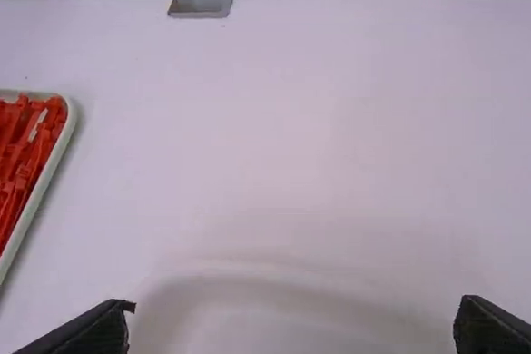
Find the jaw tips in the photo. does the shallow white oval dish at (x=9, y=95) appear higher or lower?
Higher.
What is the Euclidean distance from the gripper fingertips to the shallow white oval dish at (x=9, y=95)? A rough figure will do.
37 centimeters.
